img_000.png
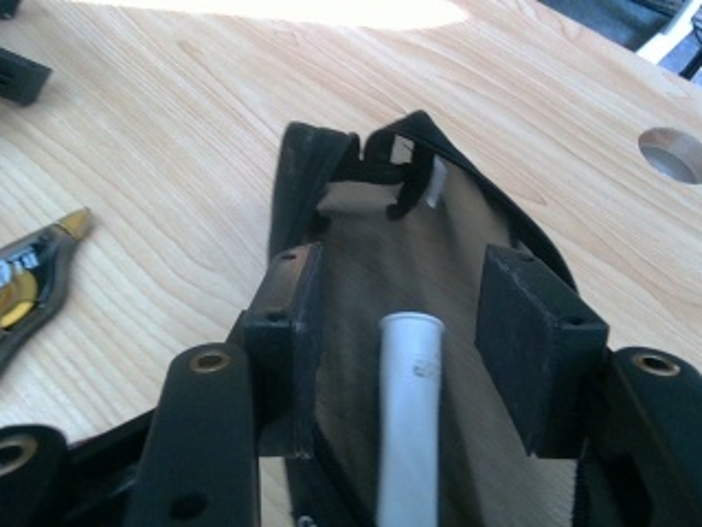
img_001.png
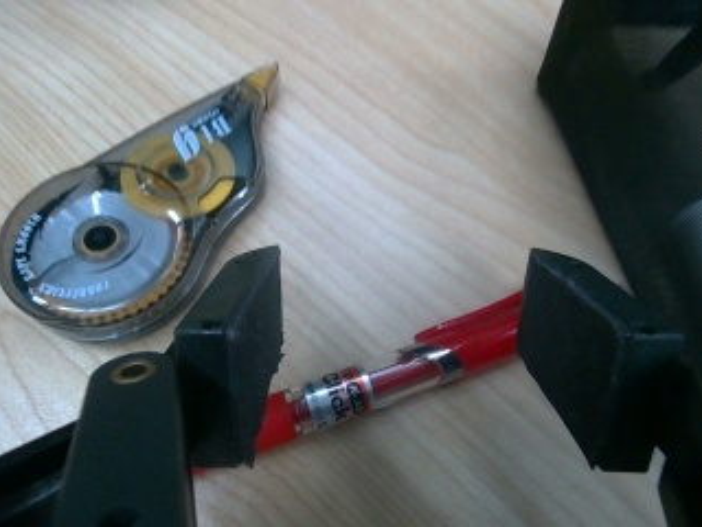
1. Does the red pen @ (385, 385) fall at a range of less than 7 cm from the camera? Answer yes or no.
No.
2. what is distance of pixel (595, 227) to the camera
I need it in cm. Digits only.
15.0
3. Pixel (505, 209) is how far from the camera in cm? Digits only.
15.0
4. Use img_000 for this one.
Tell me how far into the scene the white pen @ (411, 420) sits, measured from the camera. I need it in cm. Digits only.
17.4
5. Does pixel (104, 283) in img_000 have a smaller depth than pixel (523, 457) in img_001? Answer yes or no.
No.
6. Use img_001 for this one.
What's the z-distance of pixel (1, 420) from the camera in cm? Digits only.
11.3
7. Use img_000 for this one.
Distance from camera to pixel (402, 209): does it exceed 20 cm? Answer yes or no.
Yes.
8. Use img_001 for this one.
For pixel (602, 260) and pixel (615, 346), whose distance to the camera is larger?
pixel (602, 260)
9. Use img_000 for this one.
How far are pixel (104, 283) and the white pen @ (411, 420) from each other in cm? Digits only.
14.4
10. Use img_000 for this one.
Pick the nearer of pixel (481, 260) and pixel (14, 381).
pixel (14, 381)
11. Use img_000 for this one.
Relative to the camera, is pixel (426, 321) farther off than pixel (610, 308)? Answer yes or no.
No.
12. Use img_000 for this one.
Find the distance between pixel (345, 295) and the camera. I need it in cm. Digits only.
22.0
